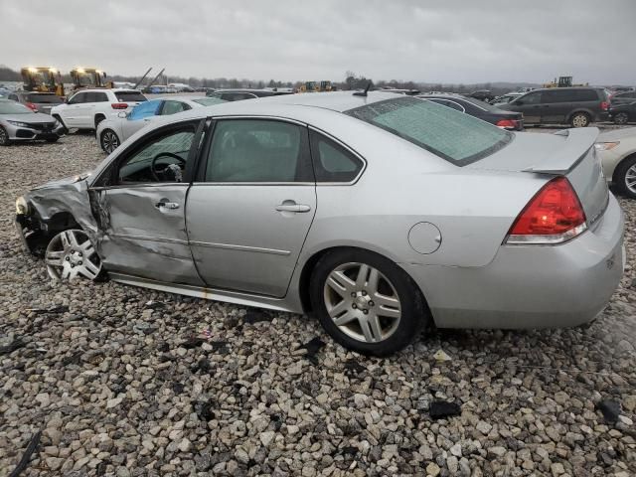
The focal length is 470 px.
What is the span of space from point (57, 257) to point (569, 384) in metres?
4.04

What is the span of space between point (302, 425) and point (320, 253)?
3.07ft

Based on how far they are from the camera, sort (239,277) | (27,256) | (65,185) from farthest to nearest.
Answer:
(27,256) > (65,185) > (239,277)

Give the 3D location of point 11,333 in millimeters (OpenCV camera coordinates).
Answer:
(-2130, 659, 3238)

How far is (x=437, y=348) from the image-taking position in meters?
2.89

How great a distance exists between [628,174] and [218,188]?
19.6ft

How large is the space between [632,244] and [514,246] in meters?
3.33

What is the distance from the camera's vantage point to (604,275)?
2.26 m

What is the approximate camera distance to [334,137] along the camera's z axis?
8.66 feet

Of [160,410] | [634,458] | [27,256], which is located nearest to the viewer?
[634,458]

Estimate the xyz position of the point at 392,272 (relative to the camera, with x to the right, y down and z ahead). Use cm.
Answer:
(40, 18, 249)

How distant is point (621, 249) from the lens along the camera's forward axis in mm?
2512

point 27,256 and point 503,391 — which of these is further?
point 27,256

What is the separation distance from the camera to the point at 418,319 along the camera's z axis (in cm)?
256

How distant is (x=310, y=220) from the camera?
262 cm

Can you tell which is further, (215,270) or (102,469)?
(215,270)

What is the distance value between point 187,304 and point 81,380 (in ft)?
3.34

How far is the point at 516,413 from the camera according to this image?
7.70 ft

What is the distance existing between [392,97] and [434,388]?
6.47 feet

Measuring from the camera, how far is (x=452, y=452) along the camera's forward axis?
2.14 meters

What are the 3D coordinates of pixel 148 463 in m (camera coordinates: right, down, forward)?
(-0.79, 1.04, 2.16)

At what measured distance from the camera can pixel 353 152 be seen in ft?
8.43

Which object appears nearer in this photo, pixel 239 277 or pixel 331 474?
pixel 331 474
